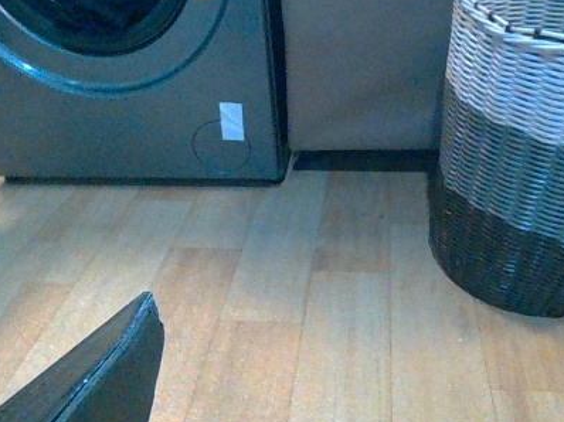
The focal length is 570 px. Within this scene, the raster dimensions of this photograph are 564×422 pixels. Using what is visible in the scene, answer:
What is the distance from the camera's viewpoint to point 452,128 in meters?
0.765

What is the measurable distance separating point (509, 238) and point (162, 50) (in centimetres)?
63.9

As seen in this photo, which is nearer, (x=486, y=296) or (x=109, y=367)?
(x=109, y=367)

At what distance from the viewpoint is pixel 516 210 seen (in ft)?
2.370

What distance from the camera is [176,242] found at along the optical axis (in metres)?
1.003

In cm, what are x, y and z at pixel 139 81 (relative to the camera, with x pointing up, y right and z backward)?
(23.0, -25.0, -101.0)

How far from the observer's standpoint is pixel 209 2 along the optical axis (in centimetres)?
90.6

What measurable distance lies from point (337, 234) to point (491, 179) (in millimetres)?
328

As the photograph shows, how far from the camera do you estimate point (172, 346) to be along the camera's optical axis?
2.687 feet

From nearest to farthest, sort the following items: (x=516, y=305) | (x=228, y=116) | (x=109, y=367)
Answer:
1. (x=109, y=367)
2. (x=516, y=305)
3. (x=228, y=116)

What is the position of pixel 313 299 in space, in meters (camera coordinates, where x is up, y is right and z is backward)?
(-0.135, 0.050, -0.876)

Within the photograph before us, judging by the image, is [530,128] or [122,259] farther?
[122,259]

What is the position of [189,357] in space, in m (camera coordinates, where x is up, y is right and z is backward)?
(-0.201, -0.126, -0.803)

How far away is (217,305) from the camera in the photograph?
881 mm

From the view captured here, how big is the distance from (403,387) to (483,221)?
0.251 metres

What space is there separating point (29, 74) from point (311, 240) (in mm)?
580

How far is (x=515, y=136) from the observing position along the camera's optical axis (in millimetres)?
666

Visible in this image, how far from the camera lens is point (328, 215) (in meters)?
1.034

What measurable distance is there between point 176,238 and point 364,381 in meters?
0.433

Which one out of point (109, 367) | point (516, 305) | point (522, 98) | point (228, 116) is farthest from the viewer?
point (228, 116)

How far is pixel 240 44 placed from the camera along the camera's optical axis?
93.8 cm

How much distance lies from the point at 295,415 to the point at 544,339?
0.363m

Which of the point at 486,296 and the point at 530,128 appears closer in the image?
the point at 530,128
